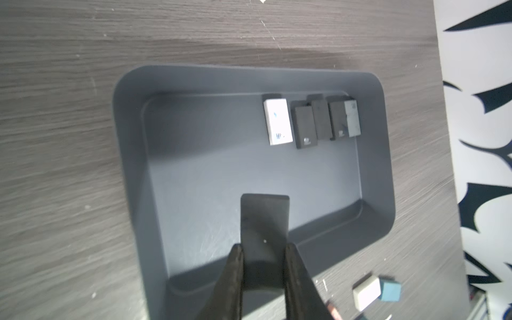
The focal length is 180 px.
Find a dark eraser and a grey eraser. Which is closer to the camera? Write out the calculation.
Dark eraser: at (264, 219), depth ≈ 8.5 cm
Grey eraser: at (352, 119), depth ≈ 24.1 cm
Compare the depths: 8.5 < 24.1
Closer: dark eraser
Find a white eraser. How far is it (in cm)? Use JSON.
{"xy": [278, 122], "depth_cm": 19.1}
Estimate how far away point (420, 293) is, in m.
0.327
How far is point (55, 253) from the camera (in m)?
0.128
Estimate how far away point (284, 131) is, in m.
0.194
